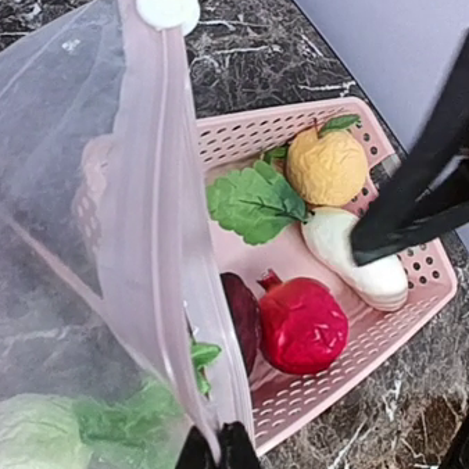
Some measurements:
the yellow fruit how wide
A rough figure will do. 0.07 meters
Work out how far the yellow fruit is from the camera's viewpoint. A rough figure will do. 0.40 meters
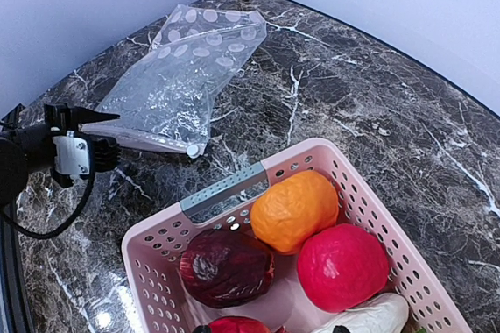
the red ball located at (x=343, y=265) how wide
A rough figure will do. 0.07 meters
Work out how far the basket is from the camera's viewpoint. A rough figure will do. 0.26 meters
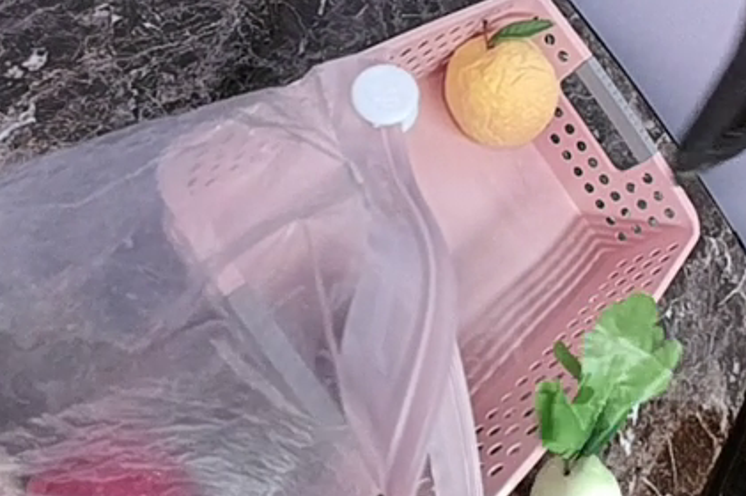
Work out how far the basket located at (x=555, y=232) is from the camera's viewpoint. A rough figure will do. 0.43 meters
